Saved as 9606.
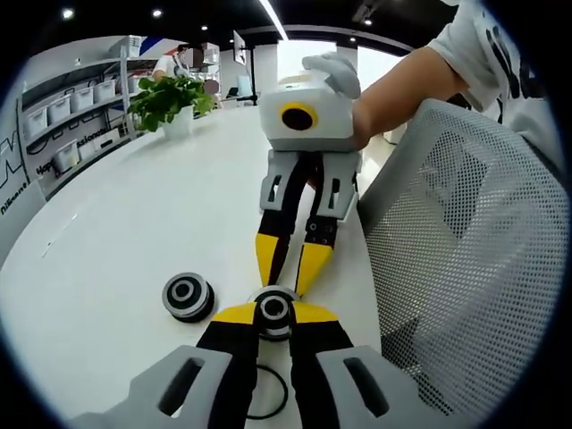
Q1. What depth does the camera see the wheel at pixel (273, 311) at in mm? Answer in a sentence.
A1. The wheel at pixel (273, 311) lies at roughly 126 millimeters from the camera.

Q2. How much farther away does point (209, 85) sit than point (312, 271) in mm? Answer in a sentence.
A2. How much farther point (209, 85) is than point (312, 271) from the camera: 1419 millimeters.

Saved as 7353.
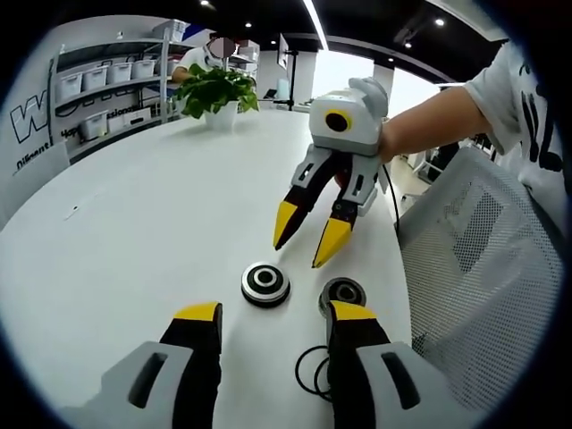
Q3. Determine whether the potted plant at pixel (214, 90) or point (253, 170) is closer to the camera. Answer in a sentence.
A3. Weighing the potted plant at pixel (214, 90) against point (253, 170) for camera distance, the nearer is point (253, 170).

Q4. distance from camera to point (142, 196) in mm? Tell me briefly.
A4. The distance between the lens and point (142, 196) is 278 millimeters.

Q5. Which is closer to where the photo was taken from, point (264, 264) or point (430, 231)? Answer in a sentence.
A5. Comparing point (264, 264) and point (430, 231), the smaller distance from the camera belongs to point (264, 264).

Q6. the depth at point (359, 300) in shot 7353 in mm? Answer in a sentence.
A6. From the lens, point (359, 300) in shot 7353 is about 145 millimeters away.

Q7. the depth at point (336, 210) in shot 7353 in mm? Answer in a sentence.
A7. In camera coordinates, point (336, 210) in shot 7353 has a depth of 172 millimeters.

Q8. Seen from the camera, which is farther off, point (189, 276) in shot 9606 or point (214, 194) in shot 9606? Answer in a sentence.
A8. Between point (189, 276) in shot 9606 and point (214, 194) in shot 9606, the more distant from the lens is point (214, 194) in shot 9606.

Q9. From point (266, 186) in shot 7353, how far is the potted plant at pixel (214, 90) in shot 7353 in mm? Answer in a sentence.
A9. Between point (266, 186) in shot 7353 and the potted plant at pixel (214, 90) in shot 7353, the distance is 543 millimeters.

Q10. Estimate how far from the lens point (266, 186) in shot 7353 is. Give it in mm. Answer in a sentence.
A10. Point (266, 186) in shot 7353 lies at roughly 328 millimeters from the camera.

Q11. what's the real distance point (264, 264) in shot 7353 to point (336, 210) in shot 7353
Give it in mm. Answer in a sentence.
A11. As the crow flies, point (264, 264) in shot 7353 to point (336, 210) in shot 7353 is 83 millimeters.

